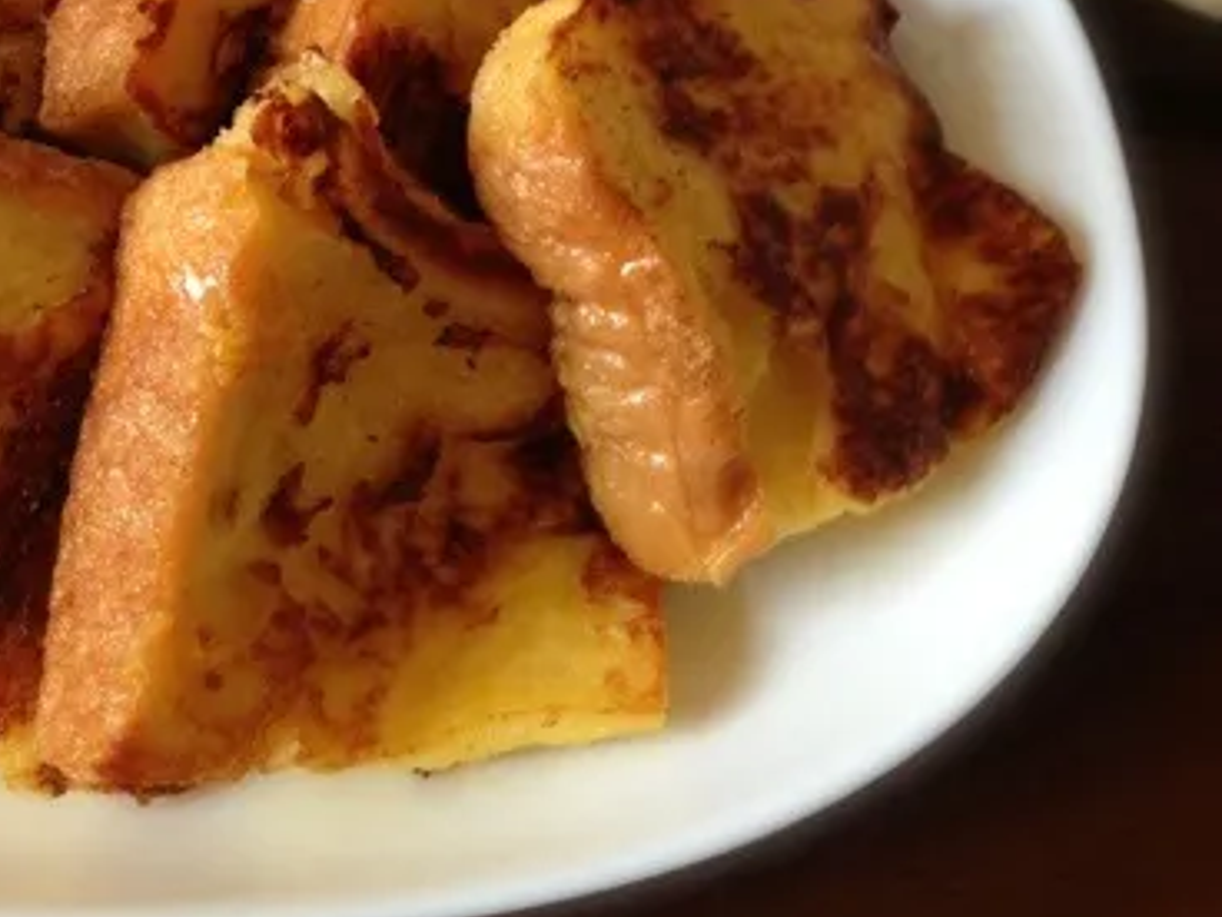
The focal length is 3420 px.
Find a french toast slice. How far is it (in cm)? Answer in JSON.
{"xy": [330, 486], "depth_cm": 39.8}
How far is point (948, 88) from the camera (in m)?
0.453
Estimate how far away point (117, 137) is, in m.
0.419
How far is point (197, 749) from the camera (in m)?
0.385
